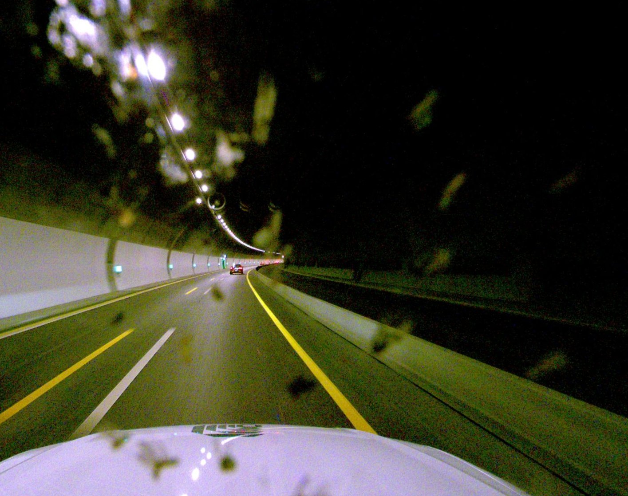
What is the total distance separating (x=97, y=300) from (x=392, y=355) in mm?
14445

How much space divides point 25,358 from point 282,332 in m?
4.99

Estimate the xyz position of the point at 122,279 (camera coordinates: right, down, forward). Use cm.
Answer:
(-1198, 194, 2497)

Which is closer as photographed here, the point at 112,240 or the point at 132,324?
the point at 132,324

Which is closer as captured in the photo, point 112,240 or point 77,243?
point 77,243

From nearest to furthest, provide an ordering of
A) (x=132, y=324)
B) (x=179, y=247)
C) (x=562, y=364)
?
(x=562, y=364) < (x=132, y=324) < (x=179, y=247)

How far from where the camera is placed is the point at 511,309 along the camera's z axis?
1417cm

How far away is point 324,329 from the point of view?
32.5 feet

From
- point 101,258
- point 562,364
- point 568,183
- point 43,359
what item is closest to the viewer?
point 43,359

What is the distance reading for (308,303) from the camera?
12.8m

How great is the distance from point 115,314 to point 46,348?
513cm

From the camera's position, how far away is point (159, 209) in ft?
94.2

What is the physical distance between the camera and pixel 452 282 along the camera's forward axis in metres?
20.5

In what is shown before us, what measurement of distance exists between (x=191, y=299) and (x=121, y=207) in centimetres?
753

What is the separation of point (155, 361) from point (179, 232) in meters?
37.8

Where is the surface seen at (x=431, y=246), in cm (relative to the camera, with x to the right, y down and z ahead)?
(543, -3, 2297)

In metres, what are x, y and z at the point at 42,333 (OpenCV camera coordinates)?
(-6.12, 1.92, 8.61)

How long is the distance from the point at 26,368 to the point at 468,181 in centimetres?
1634

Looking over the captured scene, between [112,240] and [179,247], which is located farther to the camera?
[179,247]

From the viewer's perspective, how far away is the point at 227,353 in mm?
7010

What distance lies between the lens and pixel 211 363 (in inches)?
247

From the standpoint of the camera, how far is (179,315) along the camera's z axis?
470 inches

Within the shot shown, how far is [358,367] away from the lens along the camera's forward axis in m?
6.46
